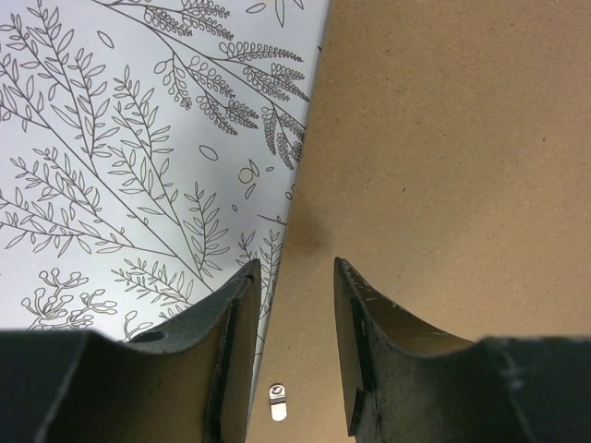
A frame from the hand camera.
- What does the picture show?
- Two black gripper fingers are over a plain brown surface beside a white one with a black leafy line pattern, with a small white and metal object near the bottom.
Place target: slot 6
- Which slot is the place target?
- The place target is slot 6.
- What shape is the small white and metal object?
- It is a small, short rectangle.
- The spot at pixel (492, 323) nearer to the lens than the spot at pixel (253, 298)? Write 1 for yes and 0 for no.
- 0
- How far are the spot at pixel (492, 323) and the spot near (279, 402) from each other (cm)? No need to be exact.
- Estimated: 13 centimeters.
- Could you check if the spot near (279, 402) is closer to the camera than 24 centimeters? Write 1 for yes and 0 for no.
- 1
